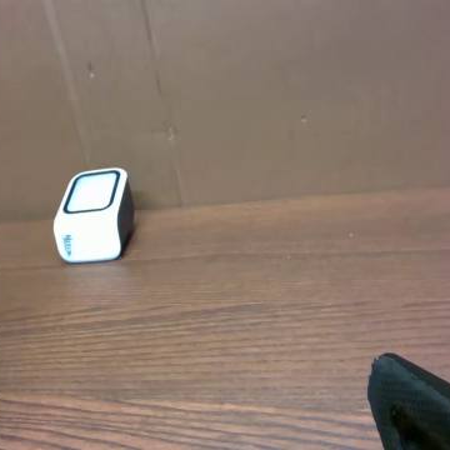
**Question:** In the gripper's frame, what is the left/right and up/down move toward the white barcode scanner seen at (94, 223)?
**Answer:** Left by 109 millimetres, down by 144 millimetres.

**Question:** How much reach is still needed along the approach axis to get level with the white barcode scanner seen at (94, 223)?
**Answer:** 398 millimetres.

